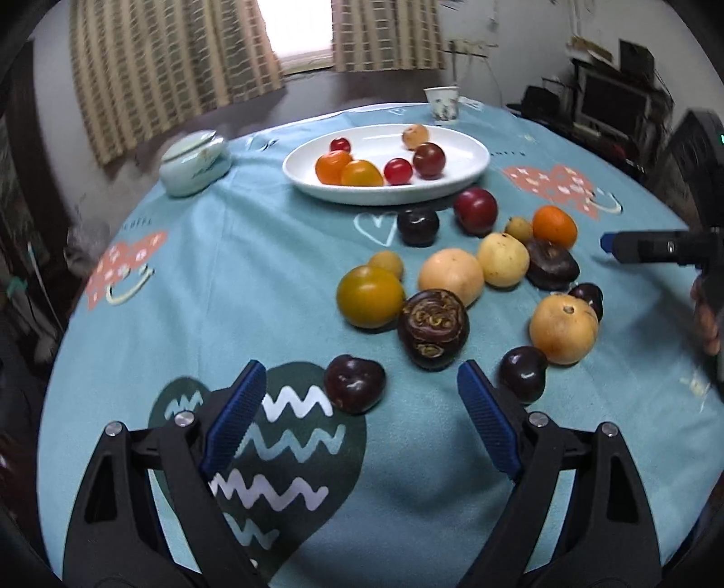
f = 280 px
1. How far does the camera sit from the spot at pixel x=368, y=408?
~135mm
2. How far does the camera sit from the spot at pixel x=450, y=289?
~161mm
3. What's the camera depth reading for the spot at pixel x=579, y=335?
~115mm
4. Which of the spot at pixel x=403, y=319 and the spot at pixel x=392, y=255 is at the greater distance from the camera?
The spot at pixel x=392, y=255
5. Give the depth of the spot at pixel x=337, y=113 relative to the camera.
~590mm
6. What's the depth to the spot at pixel x=540, y=112?
~893mm
7. Using depth, how far is the spot at pixel x=392, y=255 from the spot at pixel x=450, y=289?
~50mm
